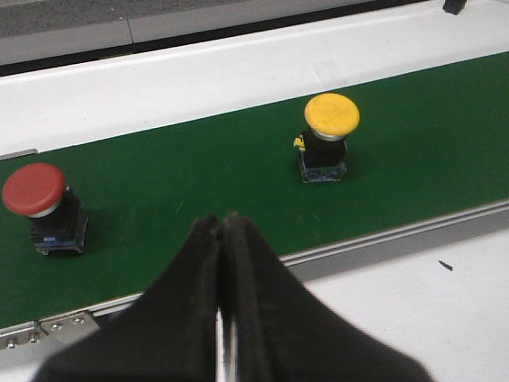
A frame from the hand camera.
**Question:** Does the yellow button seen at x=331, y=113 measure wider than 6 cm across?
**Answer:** no

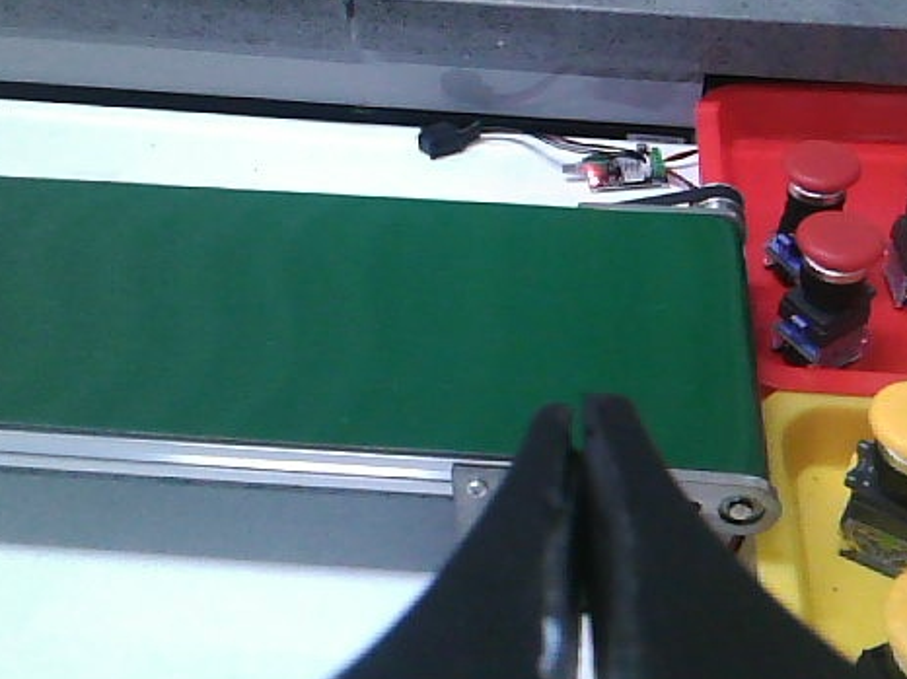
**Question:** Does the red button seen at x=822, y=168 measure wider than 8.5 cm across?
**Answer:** no

